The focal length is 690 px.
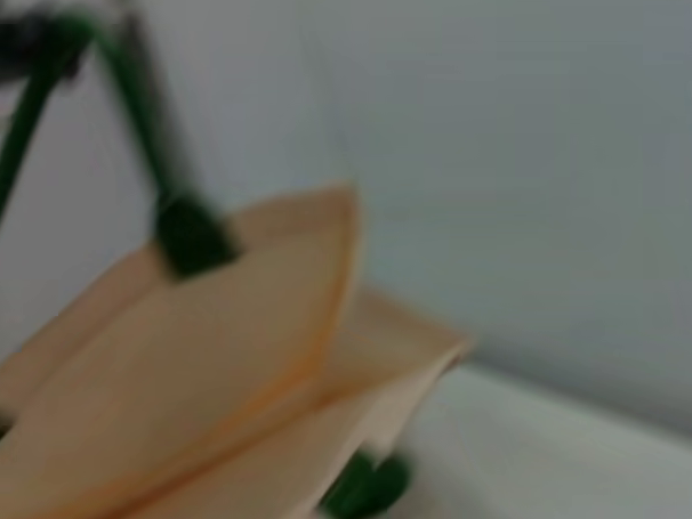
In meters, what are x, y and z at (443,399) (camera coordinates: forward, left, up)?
(0.641, -0.091, -0.131)

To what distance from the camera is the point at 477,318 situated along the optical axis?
2.061 ft

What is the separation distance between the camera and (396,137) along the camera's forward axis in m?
0.624

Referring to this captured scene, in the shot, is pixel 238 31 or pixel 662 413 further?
pixel 238 31

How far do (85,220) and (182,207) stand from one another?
58.6 cm

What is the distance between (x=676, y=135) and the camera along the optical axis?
420mm

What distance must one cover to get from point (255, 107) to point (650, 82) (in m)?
0.507

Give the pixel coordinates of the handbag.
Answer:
(215, 376)

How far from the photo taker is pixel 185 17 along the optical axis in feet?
2.897

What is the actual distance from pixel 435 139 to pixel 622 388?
0.810ft

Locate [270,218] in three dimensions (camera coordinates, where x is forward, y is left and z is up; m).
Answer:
(0.376, 0.041, 0.022)

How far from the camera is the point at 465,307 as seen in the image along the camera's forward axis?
2.086 ft

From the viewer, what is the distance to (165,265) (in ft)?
1.153

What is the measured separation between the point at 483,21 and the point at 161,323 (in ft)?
1.023

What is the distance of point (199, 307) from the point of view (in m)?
0.376

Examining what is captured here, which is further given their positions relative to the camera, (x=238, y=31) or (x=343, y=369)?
(x=238, y=31)

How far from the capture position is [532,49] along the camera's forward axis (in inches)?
18.67
